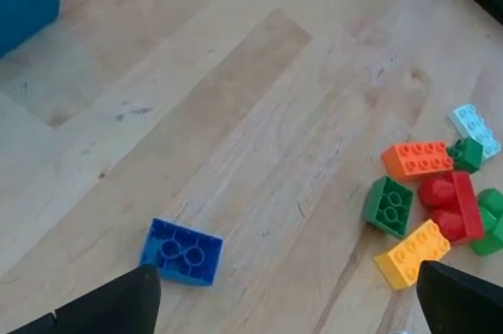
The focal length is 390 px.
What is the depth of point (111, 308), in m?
0.078
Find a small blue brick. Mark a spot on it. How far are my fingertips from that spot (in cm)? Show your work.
Where the fingertips would meet: at (286, 275), depth ≈ 11.0 cm
Small blue brick: at (182, 251), depth ≈ 25.0 cm
Forward = object depth − fingertip depth = 25.0 − 11.0 = 14.0 cm
Right of the fingertips ≈ -5.4 cm
Down from the fingertips ≈ 0.9 cm
Total distance = √(forward² + right² + down²) = √(14.0² + (-5.4)² + 0.9²) = 15.0 cm
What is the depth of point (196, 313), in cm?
25.9
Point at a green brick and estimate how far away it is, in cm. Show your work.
Location: (388, 197)
Opposite edges: (368, 195), (409, 215)
Apparent size = √((409 − 368)² + (215 − 195)²) = 46 px
Actual size ≈ 3.8 cm
Distance = focal length × actual size / apparent size = 390 × 3.8 / 46 = 32.2 cm
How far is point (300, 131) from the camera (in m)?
0.345
